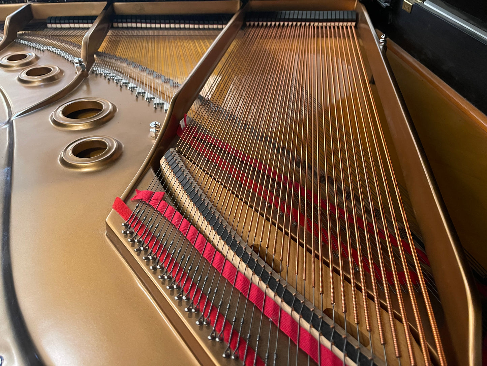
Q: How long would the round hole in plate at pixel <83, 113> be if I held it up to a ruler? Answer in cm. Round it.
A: ~11 cm
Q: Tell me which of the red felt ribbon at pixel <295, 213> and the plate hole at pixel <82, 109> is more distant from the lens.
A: the plate hole
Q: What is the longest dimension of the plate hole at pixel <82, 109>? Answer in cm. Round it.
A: ~7 cm
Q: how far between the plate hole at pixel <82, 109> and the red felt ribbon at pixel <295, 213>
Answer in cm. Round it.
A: ~46 cm
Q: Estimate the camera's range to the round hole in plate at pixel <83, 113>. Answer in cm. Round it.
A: ~83 cm
